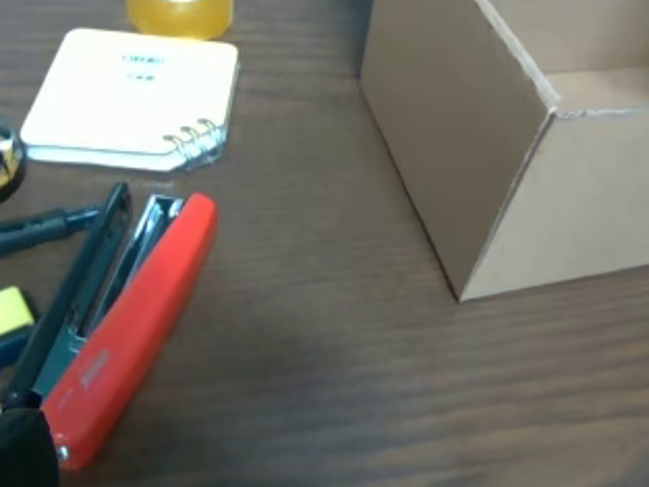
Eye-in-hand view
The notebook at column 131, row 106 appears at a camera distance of 28.8 centimeters.
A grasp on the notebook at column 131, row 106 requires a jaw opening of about 8.0 centimeters.
